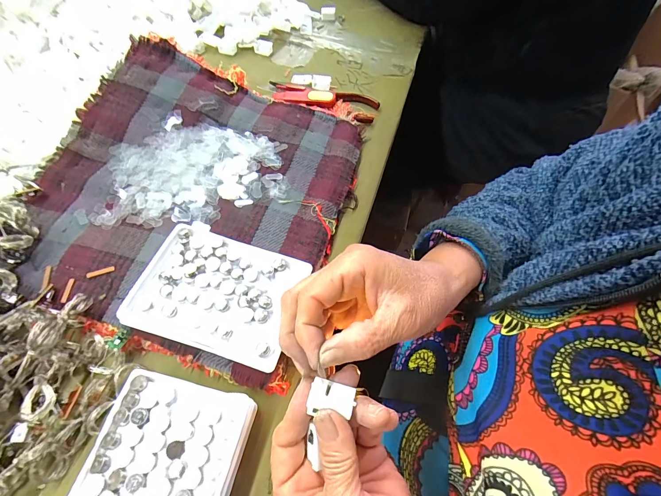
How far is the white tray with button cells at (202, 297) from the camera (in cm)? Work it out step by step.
Edges: (125, 297), (280, 352)
Physical size across the line of sight: about 13.9 cm
Size in pixels = sqrt((280 - 125)^2 + (352 - 297)^2) = 164 px
Focal length: about 320 px
Depth = focal length * physical size / size in pixels = 320 * 13.9 / 164 = 27.1 cm
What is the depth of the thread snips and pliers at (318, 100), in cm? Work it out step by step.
Edges: (269, 81), (378, 110)
Physical size across the line of sight: about 15.3 cm
Size in pixels = sqrt((378 - 269)^2 + (110 - 81)^2) = 113 px
Depth = focal length * physical size / size in pixels = 320 * 15.3 / 113 = 43.3 cm
